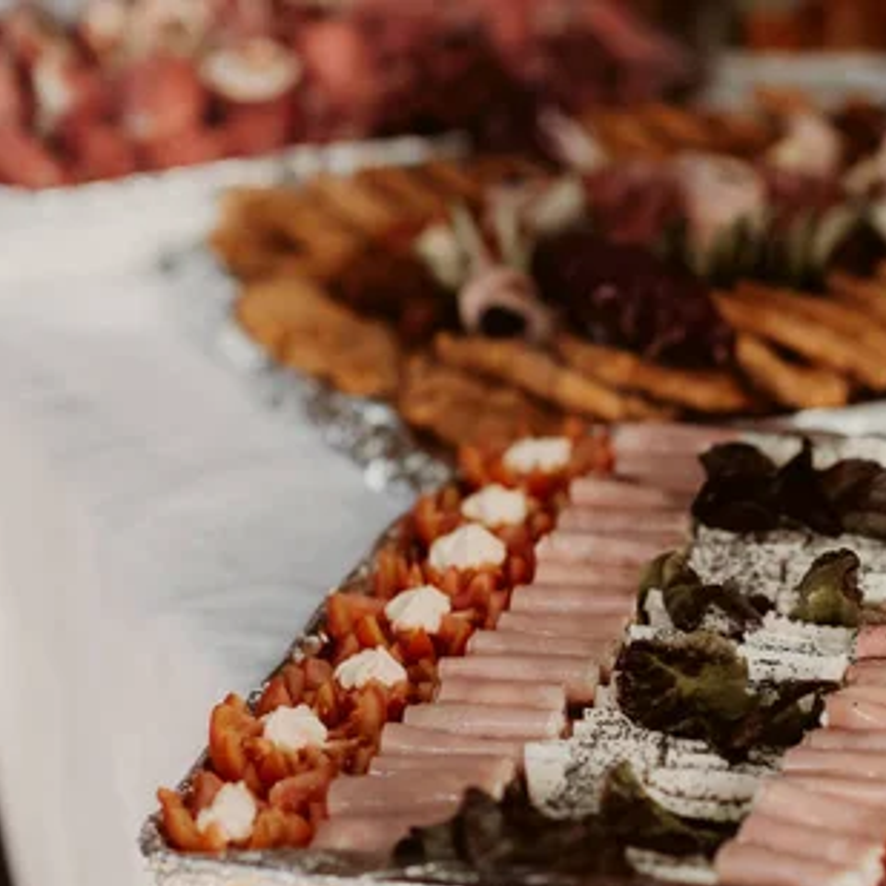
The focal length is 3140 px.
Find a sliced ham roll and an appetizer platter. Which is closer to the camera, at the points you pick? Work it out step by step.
Sliced ham roll: at (414, 792), depth ≈ 97.6 cm
Appetizer platter: at (830, 256), depth ≈ 134.9 cm
Compare the depths: 97.6 < 134.9
Closer to the camera: sliced ham roll
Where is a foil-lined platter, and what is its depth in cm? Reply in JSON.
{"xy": [864, 420], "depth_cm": 124.5}
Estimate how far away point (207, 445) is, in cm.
127.5
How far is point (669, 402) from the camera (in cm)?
125.1
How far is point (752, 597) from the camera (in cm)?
107.5
